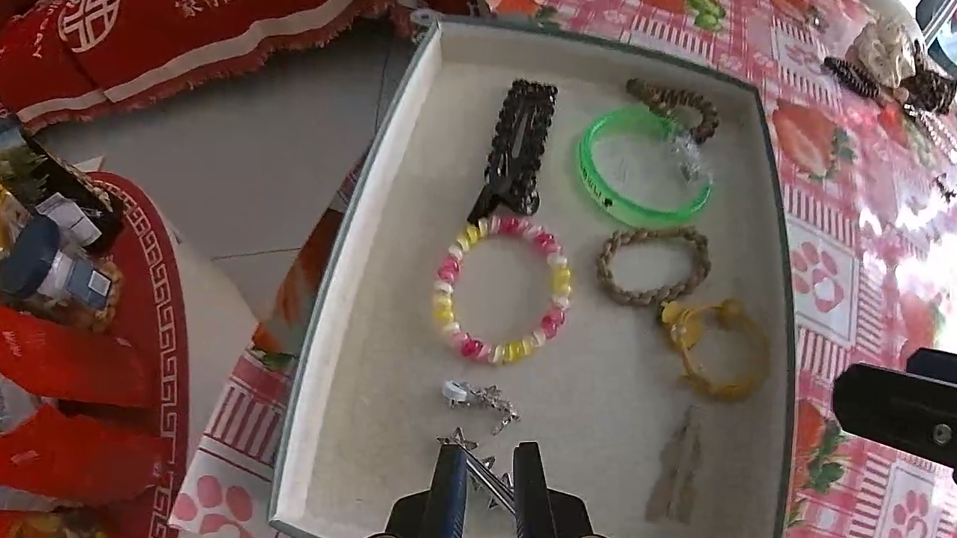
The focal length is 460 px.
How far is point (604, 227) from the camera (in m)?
0.228
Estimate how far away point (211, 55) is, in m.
0.802
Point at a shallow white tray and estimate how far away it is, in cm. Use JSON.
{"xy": [601, 396], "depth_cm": 20.4}
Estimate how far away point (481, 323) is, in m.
0.210
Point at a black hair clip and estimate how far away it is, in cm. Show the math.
Position in the image: (514, 163)
Endpoints: (491, 148), (540, 163)
Apparent size = sqrt((540 - 491)^2 + (163 - 148)^2) = 51 px
True size ≈ 2.7 cm
Distance = focal length * true size / apparent size = 460 * 2.7 / 51 = 24.4 cm
